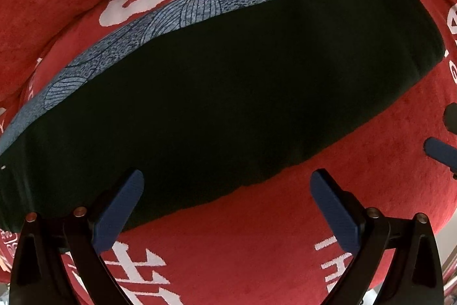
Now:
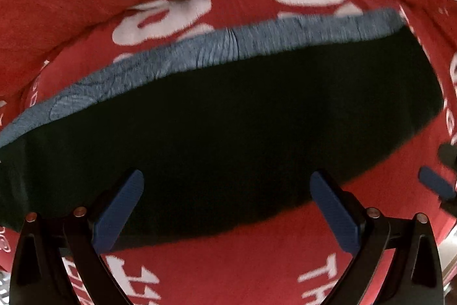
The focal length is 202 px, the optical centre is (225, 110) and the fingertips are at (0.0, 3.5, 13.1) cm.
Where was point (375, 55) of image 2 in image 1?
[365, 0]
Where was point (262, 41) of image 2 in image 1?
out of view
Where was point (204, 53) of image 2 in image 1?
[186, 13]
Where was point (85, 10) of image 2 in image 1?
out of view
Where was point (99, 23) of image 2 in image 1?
[86, 11]
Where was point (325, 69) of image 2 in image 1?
[313, 15]
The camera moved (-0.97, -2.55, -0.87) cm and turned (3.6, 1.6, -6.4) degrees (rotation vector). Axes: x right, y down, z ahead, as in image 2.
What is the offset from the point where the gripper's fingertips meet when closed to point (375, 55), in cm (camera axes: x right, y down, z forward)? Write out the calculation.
In image 1: (365, 0)
Lens distortion: too large to triangulate
Depth by eye ≈ 15.3 cm
Right of the camera ≈ 14.8 cm
Down from the camera ≈ -5.5 cm
Offset = (right, down, depth) − fingertips = (14.8, -5.5, 15.3) − (0.0, 3.5, 13.1) = (14.8, -9.0, 2.2) cm
Between the fingers? no
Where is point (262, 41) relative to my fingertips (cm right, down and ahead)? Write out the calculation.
In image 1: out of view, so can't triangulate
Depth by eye ≈ 15.9 cm
Right of the camera ≈ 3.0 cm
Down from the camera ≈ -5.7 cm
Offset = (right, down, depth) − fingertips = (3.0, -5.7, 15.9) − (0.0, 3.5, 13.1) = (3.0, -9.2, 2.8) cm
Between the fingers? no
